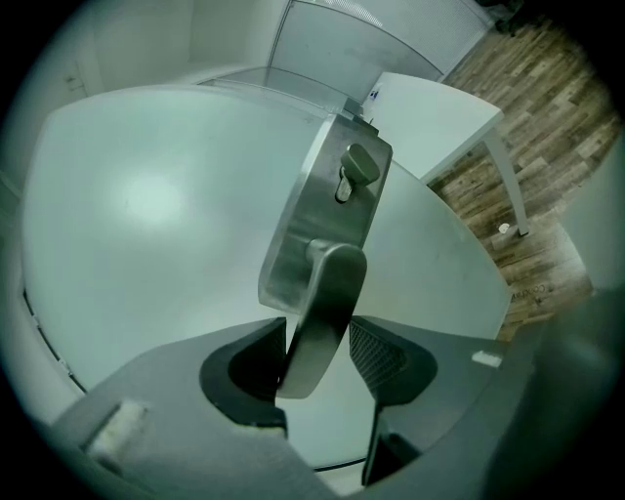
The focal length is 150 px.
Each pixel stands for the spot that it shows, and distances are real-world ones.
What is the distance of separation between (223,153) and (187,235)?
384 millimetres

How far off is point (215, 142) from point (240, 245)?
0.528 meters

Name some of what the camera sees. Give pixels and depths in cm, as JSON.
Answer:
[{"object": "door handle", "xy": [317, 323], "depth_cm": 9.1}]

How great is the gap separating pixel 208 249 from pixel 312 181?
396mm

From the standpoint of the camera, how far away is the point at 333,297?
0.301 ft

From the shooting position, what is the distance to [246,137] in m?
0.579

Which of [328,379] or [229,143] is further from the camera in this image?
[229,143]

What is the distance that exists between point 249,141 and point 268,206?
40.2 cm

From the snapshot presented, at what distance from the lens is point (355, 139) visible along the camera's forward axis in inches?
4.99

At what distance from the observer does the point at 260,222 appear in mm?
462

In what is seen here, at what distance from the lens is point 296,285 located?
0.126m

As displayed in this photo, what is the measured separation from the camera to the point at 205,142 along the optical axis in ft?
1.593

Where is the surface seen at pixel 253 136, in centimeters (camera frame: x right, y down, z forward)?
(-29.9, -55.1, 59.7)

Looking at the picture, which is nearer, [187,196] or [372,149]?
[372,149]

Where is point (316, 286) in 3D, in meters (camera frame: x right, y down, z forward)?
(0.002, 0.025, 0.090)

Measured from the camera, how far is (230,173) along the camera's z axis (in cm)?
47.9

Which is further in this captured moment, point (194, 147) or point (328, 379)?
point (194, 147)

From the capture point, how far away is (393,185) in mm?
475
